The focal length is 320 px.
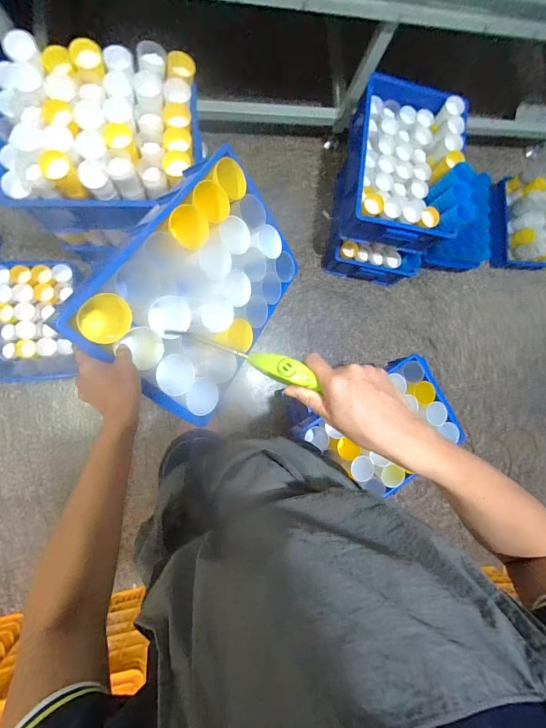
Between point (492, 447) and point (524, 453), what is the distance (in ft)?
0.575

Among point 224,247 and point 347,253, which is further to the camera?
point 347,253

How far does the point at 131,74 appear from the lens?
28.78 inches

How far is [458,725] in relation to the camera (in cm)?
15.8

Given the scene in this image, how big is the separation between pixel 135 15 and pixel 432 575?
6.054 feet

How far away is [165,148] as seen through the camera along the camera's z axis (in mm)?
746

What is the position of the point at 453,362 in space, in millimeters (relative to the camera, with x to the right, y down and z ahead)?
(802, -5, 1438)

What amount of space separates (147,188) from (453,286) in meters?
1.285

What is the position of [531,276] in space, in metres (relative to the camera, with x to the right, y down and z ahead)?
(1.180, -0.397, 1.478)

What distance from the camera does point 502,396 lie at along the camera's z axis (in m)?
1.469

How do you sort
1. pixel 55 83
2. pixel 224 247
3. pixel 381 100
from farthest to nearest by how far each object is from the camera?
pixel 381 100 → pixel 55 83 → pixel 224 247

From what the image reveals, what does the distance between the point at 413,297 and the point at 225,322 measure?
3.688 ft

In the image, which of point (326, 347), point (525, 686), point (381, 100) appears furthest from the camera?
point (326, 347)

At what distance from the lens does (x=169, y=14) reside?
1.210 metres

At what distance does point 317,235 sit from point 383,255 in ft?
0.948

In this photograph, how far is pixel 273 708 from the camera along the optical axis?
0.533ft

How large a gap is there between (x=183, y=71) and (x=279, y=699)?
104.1 centimetres

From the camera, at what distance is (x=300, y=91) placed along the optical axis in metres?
1.340

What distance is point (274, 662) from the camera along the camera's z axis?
0.179 m

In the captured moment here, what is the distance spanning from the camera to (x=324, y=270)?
135.4 centimetres

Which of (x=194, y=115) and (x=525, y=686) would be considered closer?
(x=525, y=686)

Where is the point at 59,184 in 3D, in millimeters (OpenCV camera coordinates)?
(-479, -402, 725)

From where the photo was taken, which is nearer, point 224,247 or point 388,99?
point 224,247
